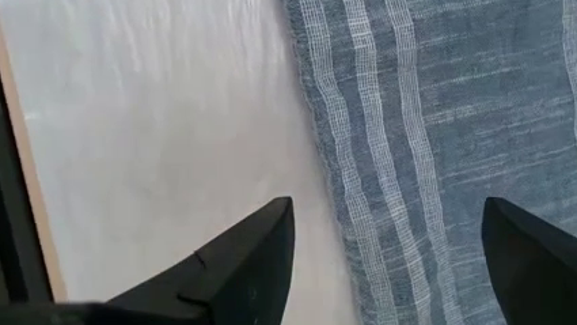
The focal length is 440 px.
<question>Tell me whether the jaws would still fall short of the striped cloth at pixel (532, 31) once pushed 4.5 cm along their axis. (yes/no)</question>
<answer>Yes.</answer>
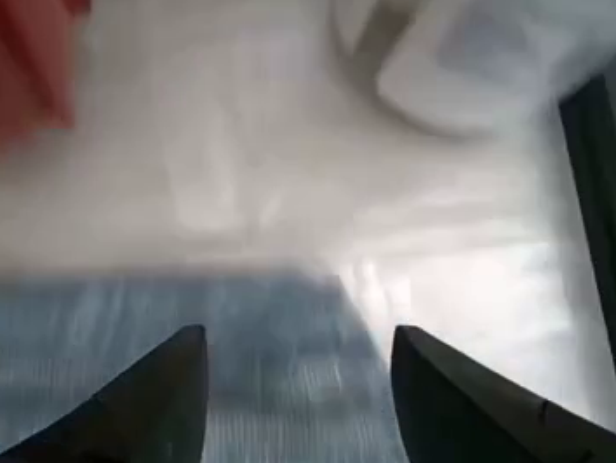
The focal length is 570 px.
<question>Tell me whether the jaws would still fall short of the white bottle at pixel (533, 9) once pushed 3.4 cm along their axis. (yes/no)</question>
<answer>No.</answer>
